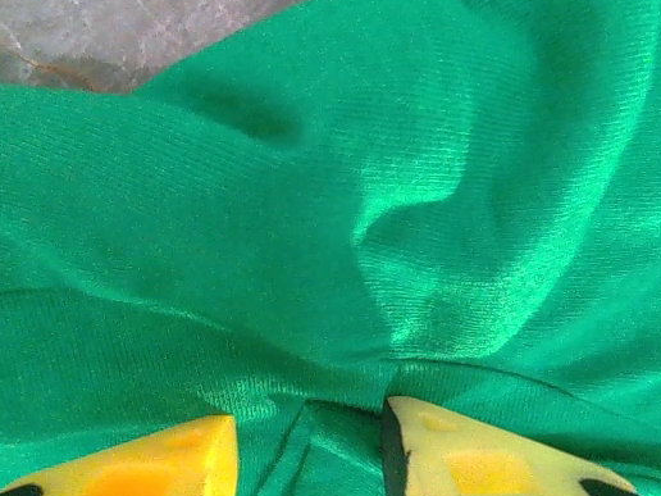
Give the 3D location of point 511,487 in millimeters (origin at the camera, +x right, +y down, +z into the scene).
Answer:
(25, 33, 70)

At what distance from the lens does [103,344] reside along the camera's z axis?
0.084m

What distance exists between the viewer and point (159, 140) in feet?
0.215

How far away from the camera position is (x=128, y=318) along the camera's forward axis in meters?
0.083

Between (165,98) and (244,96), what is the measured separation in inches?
0.55

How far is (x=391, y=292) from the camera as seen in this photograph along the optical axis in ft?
0.245

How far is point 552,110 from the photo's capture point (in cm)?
7.4

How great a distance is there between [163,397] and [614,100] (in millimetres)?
84

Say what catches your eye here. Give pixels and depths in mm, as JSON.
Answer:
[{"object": "green t-shirt", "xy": [322, 186], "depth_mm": 67}]

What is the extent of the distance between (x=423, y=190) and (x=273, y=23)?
0.109ft

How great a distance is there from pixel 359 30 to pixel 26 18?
2.28 inches

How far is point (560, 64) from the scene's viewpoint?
0.239ft

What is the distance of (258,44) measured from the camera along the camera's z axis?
72 mm

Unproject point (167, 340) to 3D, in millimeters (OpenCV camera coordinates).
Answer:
(-28, 16, 84)

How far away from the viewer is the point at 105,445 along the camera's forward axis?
0.300ft
